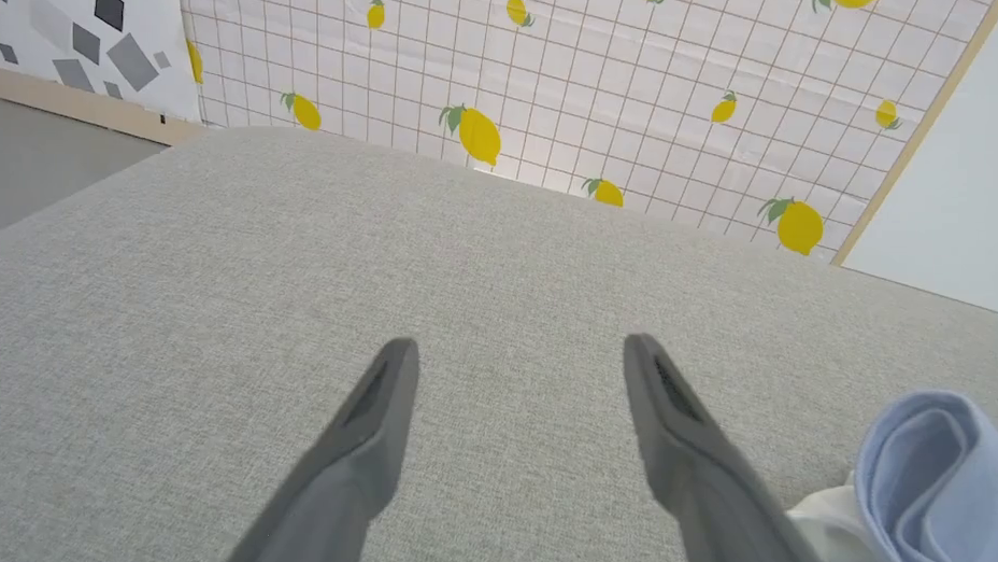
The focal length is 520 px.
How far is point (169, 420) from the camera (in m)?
0.210
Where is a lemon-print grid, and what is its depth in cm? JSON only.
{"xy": [569, 66], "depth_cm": 84.9}
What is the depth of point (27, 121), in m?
1.126
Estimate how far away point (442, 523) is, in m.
0.195
